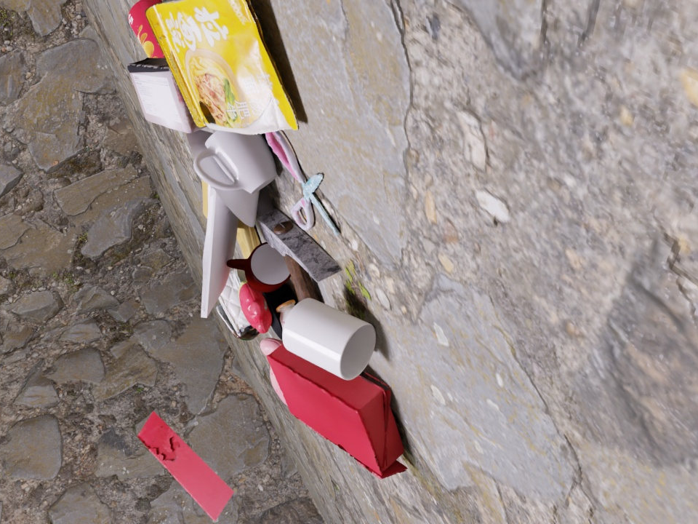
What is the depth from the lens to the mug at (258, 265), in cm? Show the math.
Edges: (231, 259), (270, 292)
Actual size across the view ≈ 8.3 cm
Size in pixels = sqrt((270 - 231)^2 + (292 - 259)^2) = 51 px
Focal length ≈ 670 px
Depth = focal length * actual size / size in pixels = 670 * 8.3 / 51 = 109.0 cm
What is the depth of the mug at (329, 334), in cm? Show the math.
Edges: (282, 316), (370, 359)
Actual size across the view ≈ 12.4 cm
Size in pixels = sqrt((370 - 282)^2 + (359 - 316)^2) = 98 px
Depth = focal length * actual size / size in pixels = 670 * 12.4 / 98 = 84.8 cm
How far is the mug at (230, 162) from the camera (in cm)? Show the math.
Edges: (193, 165), (275, 165)
Actual size across the view ≈ 11.0 cm
Size in pixels = 275 - 193 = 82 px
Depth = focal length * actual size / size in pixels = 670 * 11.0 / 82 = 89.9 cm
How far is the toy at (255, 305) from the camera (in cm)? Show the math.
Edges: (243, 283), (265, 333)
Actual size across the view ≈ 9.5 cm
Size in pixels = sqrt((265 - 243)^2 + (333 - 283)^2) = 55 px
Depth = focal length * actual size / size in pixels = 670 * 9.5 / 55 = 115.7 cm
